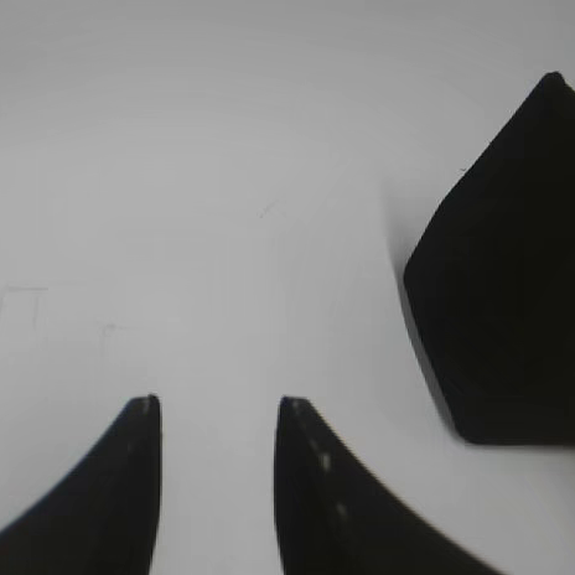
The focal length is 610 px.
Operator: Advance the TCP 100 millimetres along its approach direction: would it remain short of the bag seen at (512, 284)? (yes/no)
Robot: Yes
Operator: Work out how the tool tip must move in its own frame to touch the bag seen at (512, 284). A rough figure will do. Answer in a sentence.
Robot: It's 147 millimetres right, 36 millimetres down and 185 millimetres forward in the gripper's frame.
